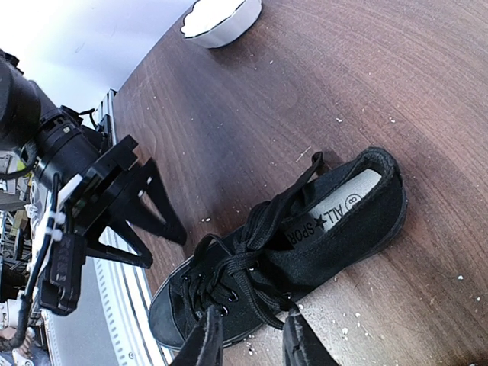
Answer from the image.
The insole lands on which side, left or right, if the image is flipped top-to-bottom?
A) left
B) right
B
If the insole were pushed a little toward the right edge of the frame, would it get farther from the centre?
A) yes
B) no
A
